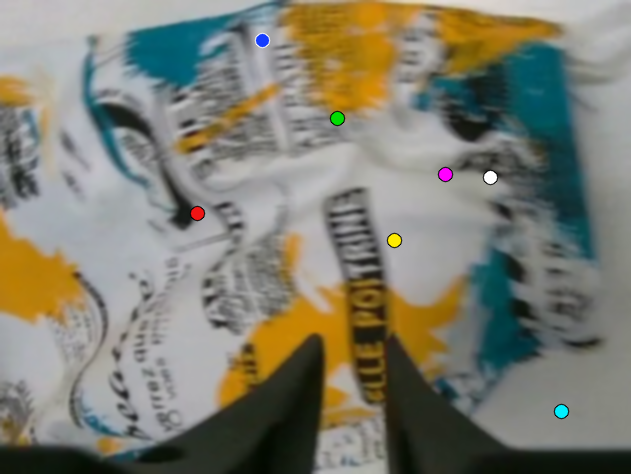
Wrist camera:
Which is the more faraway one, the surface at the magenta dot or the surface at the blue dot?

the surface at the blue dot

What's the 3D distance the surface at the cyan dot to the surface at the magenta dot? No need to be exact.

roughly 154 mm

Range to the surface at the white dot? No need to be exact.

roughly 216 mm

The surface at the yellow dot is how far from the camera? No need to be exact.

roughly 227 mm

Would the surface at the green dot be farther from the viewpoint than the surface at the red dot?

no

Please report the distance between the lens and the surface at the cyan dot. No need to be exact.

roughly 288 mm

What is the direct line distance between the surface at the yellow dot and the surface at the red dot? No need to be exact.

roughly 107 mm

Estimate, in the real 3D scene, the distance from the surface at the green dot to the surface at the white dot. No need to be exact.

roughly 70 mm

